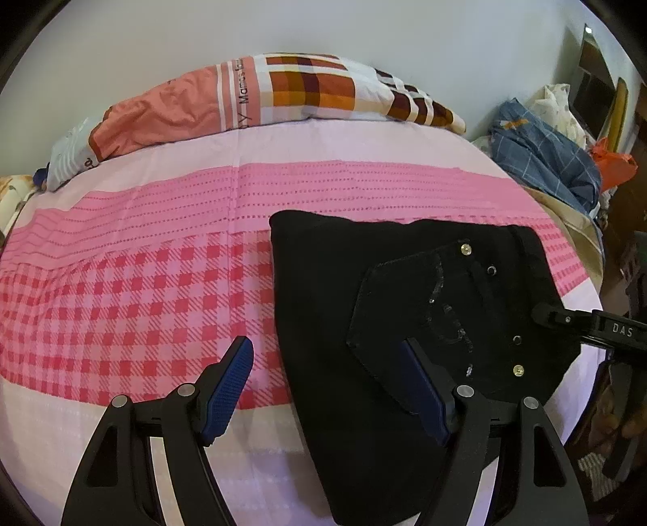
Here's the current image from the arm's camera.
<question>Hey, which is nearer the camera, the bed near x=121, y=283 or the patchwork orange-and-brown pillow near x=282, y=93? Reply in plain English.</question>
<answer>The bed is closer.</answer>
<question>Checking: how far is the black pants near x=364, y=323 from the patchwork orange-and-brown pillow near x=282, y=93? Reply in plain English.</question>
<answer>Roughly 41.6 cm.</answer>
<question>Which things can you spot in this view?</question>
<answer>A bed with a pink and white sheet, a folded black garment, a patterned pillow, a pile of cloth and bags, and black grippers.</answer>
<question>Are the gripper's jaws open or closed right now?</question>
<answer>The gripper jaws are open.</answer>
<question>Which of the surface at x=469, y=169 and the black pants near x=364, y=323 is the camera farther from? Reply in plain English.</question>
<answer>Looks like the surface at x=469, y=169.</answer>
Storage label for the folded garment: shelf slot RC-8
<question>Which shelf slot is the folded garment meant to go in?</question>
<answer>Slot RC-8</answer>
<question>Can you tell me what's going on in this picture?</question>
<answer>Black grippers with blue pads reach over a bed where a dark folded garment lies on a pink and white checked sheet.</answer>
